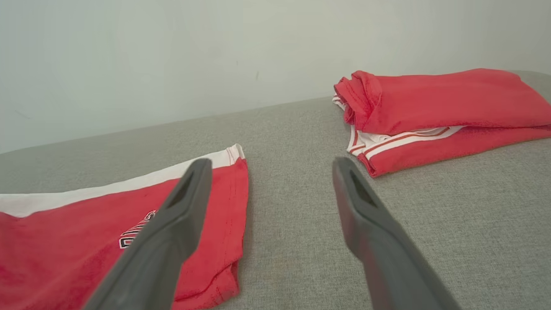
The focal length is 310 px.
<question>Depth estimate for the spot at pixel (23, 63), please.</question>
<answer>599 millimeters</answer>
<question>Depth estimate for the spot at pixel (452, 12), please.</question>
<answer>480 millimeters</answer>
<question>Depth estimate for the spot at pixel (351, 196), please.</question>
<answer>91 millimeters</answer>
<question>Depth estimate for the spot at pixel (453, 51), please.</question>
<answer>517 millimeters</answer>
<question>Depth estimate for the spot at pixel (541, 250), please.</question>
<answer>197 millimeters</answer>
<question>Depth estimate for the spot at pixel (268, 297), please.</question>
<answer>214 millimeters</answer>
